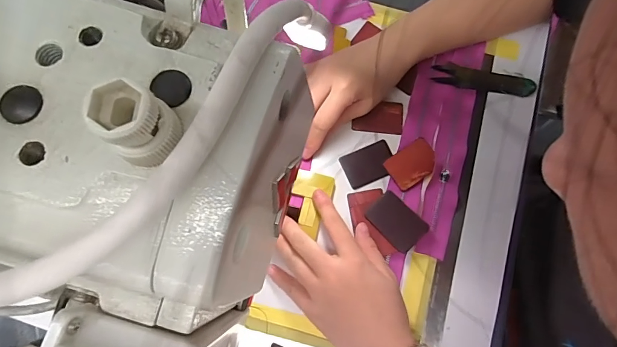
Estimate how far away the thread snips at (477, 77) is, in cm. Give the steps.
Edge pixels: (431, 67), (536, 89)
True size ≈ 11.3 cm
Apparent size = √((536 - 431)² + (89 - 67)²) = 107 px
Focal length ≈ 380 px
Distance from the camera = focal length · true size / apparent size = 380 · 11.3 / 107 = 40.1 cm
